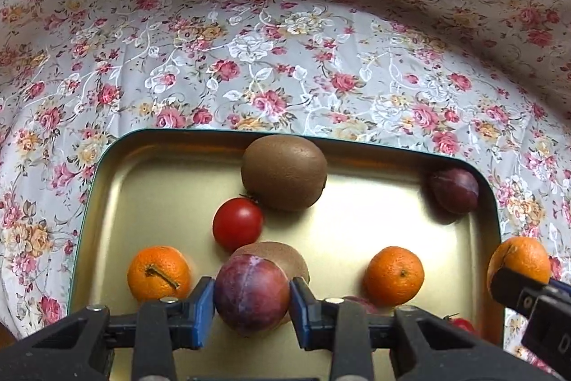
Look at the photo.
[request] Teleop here, how wide is the dark purple round plum at [252, 294] so I can set the jaws, in centimeters? Leave out the unit.
[reply] 3.5
[request] What distance is the dark purple round plum at [252, 294] from the camera at, in centimeters? Leave out the unit.
[reply] 13.6
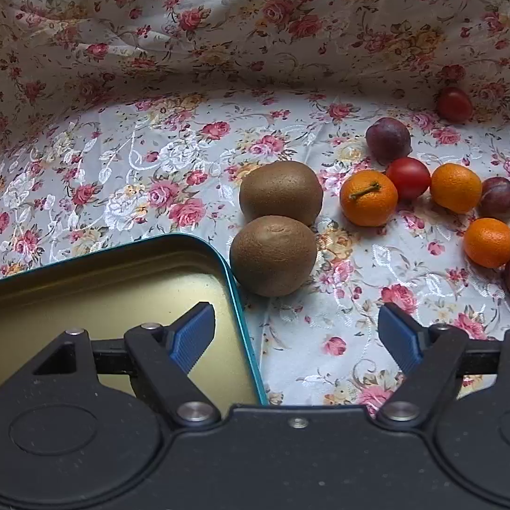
[request] Teleop here, how wide is the kiwi at [274, 252] so I can set the jaws, in centimeters? Leave out the unit.
[reply] 5.1
[request] What distance is the flowered cloth from the camera at, in centimeters? Leave out the unit.
[reply] 32.9
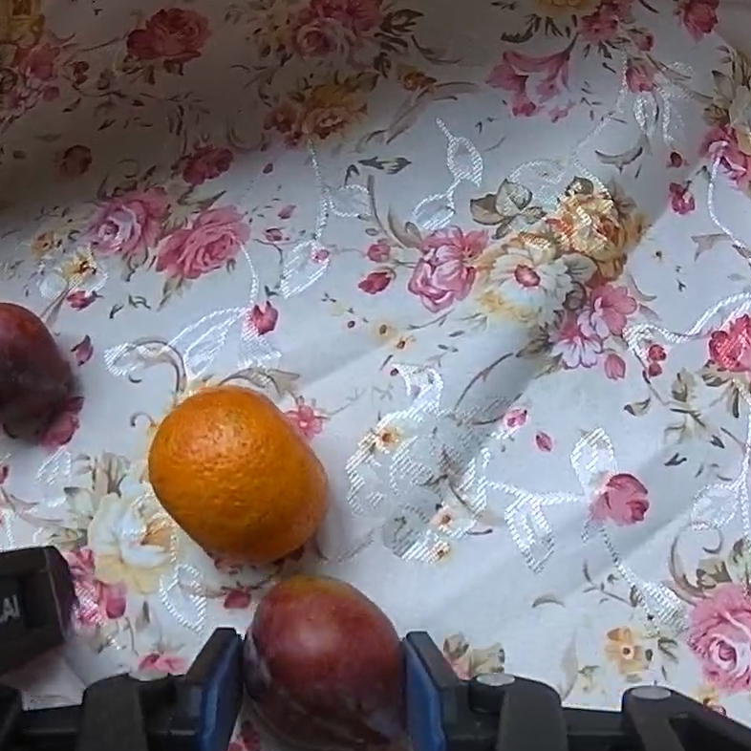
[request] Teleop here, how wide is the orange at [234, 474] so I can set the jaws, in centimeters? Leave out the unit.
[reply] 4.3
[request] What distance is the floral cloth from the camera at, in centimeters? Leave out the unit.
[reply] 18.6
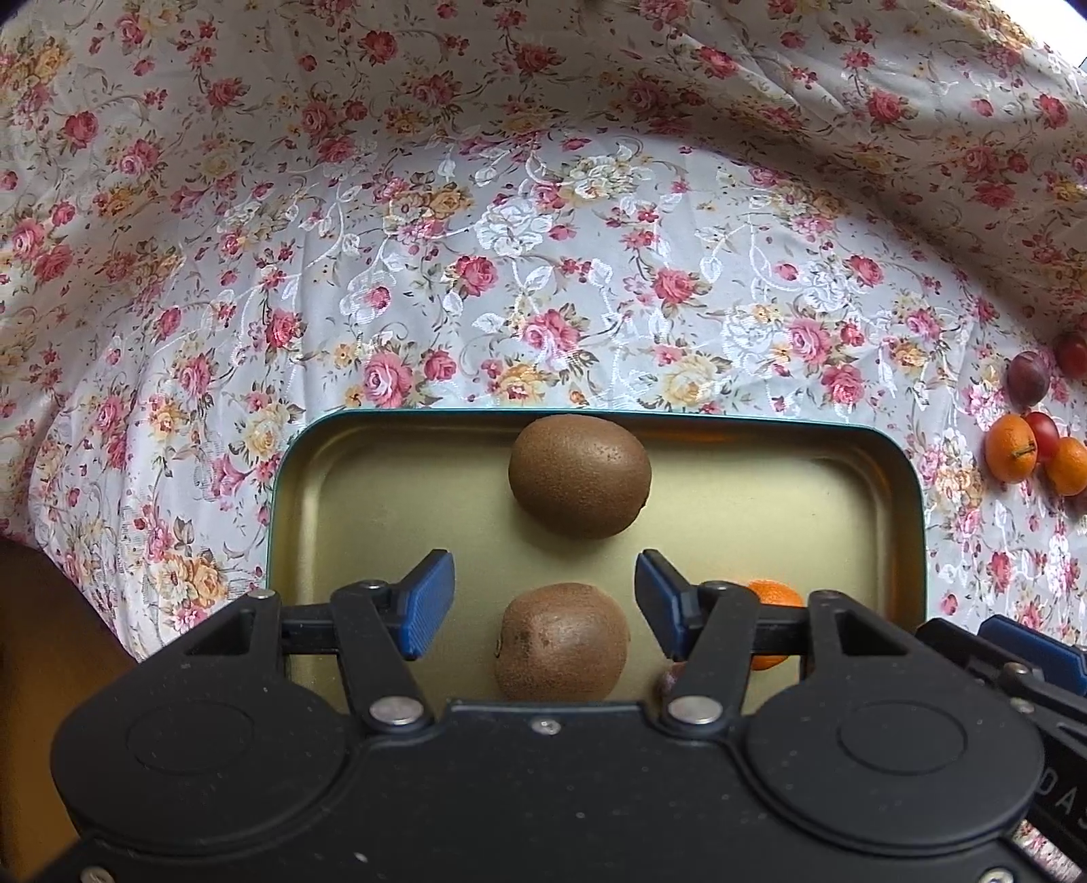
[request] What distance is the kiwi at [579, 473] from the camera at, in centimeters? Leave out the unit.
[reply] 19.5
